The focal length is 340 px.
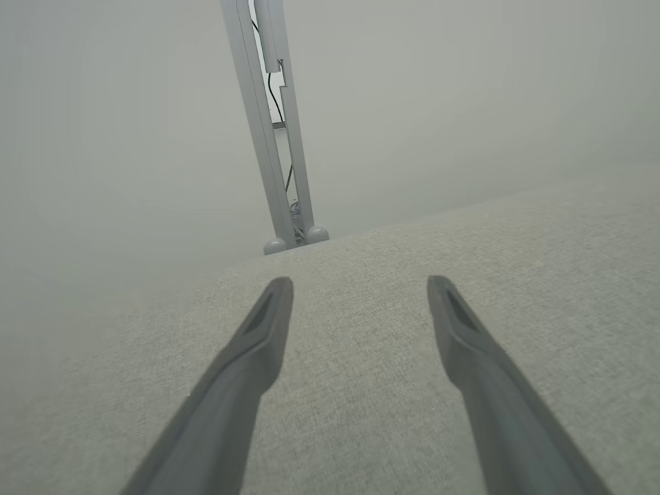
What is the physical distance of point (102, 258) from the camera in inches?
21.24

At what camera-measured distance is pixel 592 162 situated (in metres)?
0.70

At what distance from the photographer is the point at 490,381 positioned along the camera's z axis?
66mm

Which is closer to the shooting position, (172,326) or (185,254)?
(172,326)

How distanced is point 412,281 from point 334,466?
0.13m

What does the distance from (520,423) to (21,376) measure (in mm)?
271

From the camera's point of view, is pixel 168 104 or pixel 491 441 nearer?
pixel 491 441

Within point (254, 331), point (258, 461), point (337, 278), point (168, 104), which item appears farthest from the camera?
point (168, 104)

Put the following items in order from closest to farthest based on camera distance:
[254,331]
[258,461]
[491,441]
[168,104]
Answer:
[491,441], [254,331], [258,461], [168,104]

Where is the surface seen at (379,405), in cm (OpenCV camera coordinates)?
(2.3, 7.3, 14.9)

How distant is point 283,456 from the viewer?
13.6 cm

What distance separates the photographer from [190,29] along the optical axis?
442 mm

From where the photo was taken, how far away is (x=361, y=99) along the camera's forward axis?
1.759 feet

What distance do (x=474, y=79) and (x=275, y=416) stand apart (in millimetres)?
614

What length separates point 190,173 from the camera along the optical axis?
518 mm

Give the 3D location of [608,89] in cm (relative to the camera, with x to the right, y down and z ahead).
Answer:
(56.8, -32.5, 62.3)

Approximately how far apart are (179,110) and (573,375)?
523mm

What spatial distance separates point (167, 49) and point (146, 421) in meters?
0.45

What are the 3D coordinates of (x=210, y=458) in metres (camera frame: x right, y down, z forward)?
(-0.020, 0.035, 0.055)

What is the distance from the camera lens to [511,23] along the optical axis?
0.53m

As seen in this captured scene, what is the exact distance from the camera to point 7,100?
0.43m

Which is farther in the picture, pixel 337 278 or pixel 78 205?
pixel 78 205

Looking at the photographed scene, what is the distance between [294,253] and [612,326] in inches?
9.32
